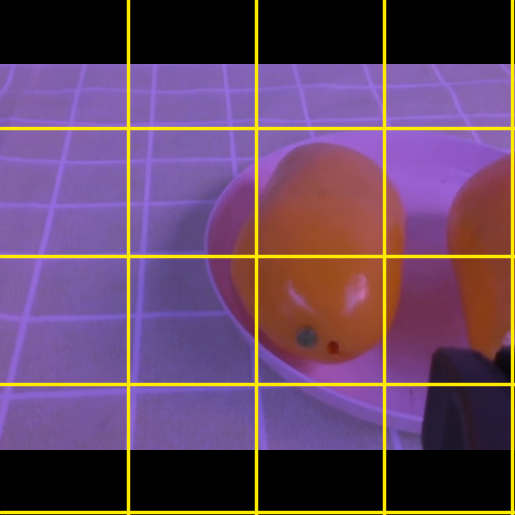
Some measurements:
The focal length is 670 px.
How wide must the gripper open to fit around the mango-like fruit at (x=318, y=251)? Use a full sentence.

Side to side, the width of the mango-like fruit at (x=318, y=251) is about 2.5 inches.

